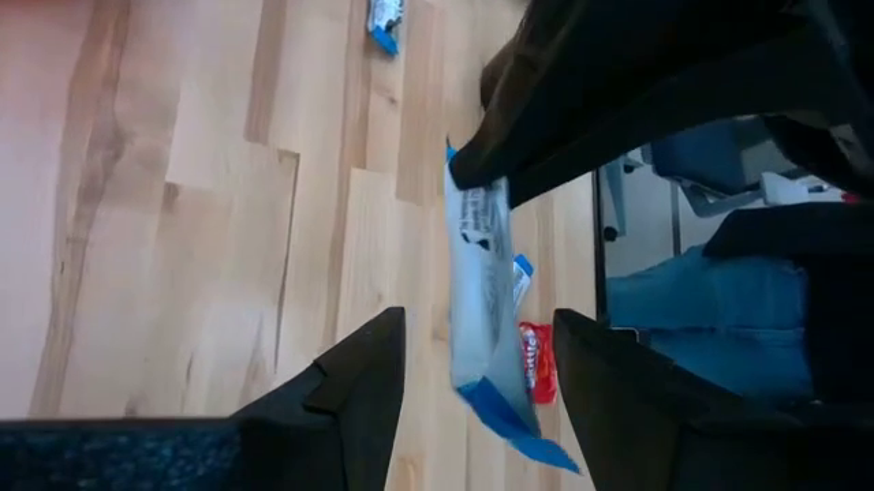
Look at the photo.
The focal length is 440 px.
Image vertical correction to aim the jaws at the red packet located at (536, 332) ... down
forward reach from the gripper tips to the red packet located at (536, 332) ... 30 cm
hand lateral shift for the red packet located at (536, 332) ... right 9 cm
